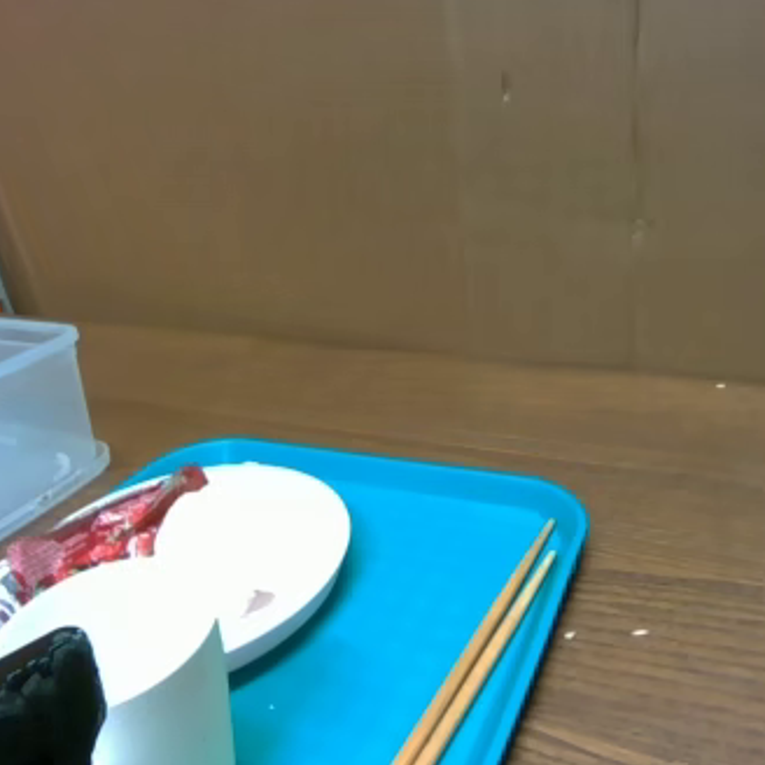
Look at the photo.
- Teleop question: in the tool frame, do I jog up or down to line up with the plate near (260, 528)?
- Move down.
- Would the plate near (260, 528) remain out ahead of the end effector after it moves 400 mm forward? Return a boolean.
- false
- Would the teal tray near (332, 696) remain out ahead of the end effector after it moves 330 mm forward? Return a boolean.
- false
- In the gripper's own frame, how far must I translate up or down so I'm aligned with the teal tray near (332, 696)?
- Move 7.5 in down.
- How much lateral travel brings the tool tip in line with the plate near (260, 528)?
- Just about 4.7 in left.
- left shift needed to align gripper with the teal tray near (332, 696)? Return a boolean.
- true
